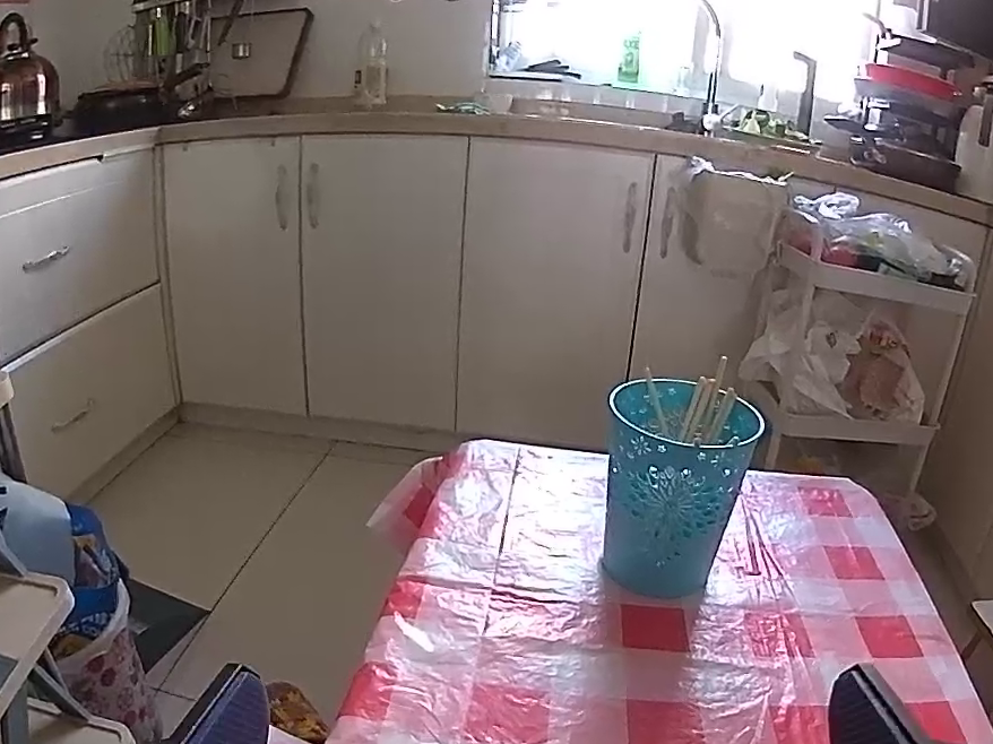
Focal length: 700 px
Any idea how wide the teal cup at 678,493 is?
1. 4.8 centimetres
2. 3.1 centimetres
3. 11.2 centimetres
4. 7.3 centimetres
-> 3
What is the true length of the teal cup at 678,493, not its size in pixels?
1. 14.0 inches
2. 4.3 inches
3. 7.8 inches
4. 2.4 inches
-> 3
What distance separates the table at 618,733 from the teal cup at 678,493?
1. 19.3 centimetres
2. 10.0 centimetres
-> 1
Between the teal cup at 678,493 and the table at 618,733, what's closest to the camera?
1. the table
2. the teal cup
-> 1
